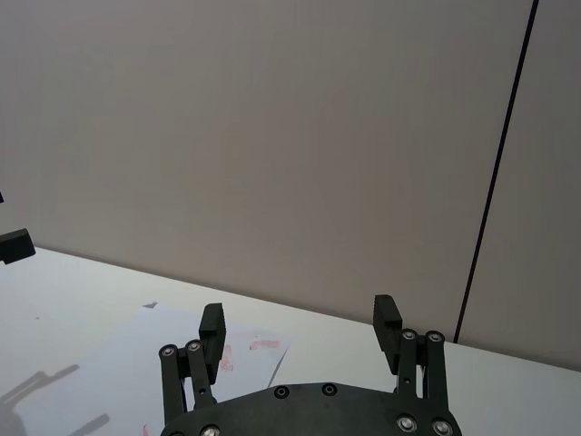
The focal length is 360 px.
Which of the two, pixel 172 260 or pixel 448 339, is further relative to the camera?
pixel 172 260

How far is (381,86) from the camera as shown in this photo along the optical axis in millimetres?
359

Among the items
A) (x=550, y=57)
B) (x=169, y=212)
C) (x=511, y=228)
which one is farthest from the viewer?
(x=169, y=212)

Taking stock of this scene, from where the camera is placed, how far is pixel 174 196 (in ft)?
1.640

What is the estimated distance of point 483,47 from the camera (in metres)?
0.318

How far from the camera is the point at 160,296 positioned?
1.663ft

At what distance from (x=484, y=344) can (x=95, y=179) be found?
0.578 meters

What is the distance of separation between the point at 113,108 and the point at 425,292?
467 millimetres

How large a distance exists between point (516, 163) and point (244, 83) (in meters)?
0.295

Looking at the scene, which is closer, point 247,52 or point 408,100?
point 408,100

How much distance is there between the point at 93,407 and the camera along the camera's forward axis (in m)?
0.340

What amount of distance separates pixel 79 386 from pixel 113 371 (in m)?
0.033

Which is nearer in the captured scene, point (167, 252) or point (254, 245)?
point (254, 245)

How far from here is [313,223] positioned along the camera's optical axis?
1.456 ft

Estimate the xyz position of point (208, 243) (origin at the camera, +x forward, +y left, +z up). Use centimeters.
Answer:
(51.2, 11.5, -3.6)

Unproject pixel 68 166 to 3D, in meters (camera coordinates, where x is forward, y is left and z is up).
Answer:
(0.546, 0.339, 0.080)

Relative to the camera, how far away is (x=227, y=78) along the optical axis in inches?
16.13

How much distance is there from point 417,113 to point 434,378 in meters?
0.293

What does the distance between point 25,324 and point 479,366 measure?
54.8cm

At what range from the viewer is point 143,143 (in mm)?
483

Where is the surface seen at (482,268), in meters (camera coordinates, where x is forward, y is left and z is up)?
(0.393, -0.214, -0.055)

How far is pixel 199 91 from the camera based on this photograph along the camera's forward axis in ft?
1.402

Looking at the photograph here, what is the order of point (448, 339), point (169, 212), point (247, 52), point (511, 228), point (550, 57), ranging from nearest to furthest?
point (550, 57)
point (511, 228)
point (247, 52)
point (448, 339)
point (169, 212)
